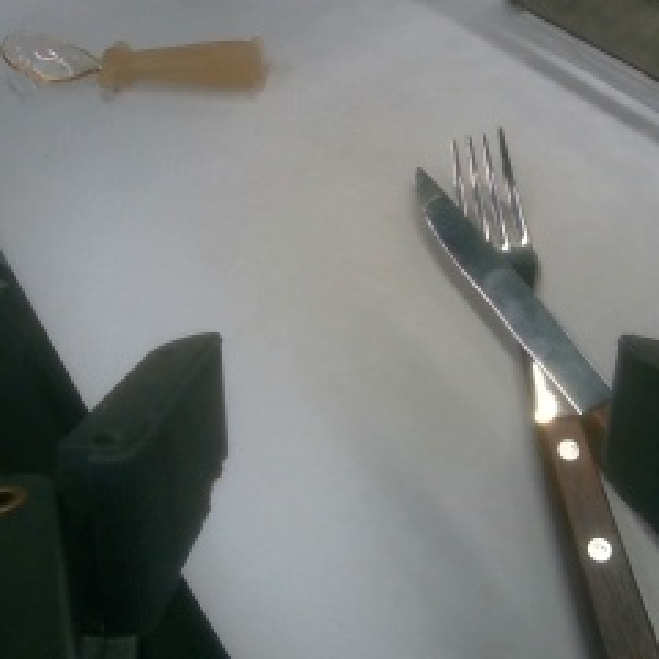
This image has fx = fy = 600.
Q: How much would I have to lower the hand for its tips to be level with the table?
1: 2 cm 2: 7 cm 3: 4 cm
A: 2: 7 cm
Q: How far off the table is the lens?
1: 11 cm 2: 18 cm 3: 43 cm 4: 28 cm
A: 2: 18 cm
